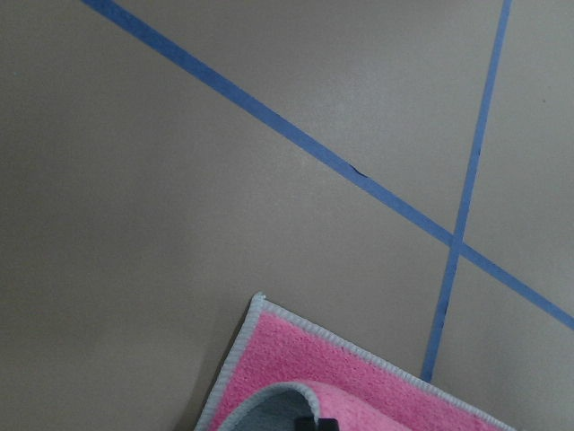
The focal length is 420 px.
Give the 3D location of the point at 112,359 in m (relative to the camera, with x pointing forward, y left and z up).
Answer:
(0.187, 0.078, -0.064)

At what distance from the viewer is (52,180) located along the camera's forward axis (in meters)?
0.186

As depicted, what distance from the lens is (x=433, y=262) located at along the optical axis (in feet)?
0.950

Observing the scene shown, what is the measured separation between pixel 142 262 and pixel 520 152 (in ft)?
1.072

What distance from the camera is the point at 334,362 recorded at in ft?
0.773

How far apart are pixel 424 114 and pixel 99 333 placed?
25.8cm

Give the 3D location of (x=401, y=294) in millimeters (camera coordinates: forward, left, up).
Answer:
(270, -74, -50)

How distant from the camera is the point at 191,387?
201mm

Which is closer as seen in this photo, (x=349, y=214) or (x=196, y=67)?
(x=196, y=67)

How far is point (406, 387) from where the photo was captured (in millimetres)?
257

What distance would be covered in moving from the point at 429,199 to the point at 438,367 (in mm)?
115

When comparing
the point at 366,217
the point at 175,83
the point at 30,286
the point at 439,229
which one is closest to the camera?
the point at 30,286

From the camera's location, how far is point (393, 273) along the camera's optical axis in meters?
0.269

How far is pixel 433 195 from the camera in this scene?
0.301 m

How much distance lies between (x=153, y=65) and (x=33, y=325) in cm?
13.7

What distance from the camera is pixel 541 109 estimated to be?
38.8 centimetres

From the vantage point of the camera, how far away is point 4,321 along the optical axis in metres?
0.170

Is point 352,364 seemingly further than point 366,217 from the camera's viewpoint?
No

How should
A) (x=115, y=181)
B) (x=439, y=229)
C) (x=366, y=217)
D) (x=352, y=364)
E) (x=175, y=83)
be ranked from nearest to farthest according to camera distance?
1. (x=115, y=181)
2. (x=175, y=83)
3. (x=352, y=364)
4. (x=366, y=217)
5. (x=439, y=229)

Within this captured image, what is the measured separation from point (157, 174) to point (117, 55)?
0.063m

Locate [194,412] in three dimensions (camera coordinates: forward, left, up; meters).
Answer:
(0.199, 0.044, -0.093)

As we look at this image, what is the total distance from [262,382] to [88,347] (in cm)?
8.6
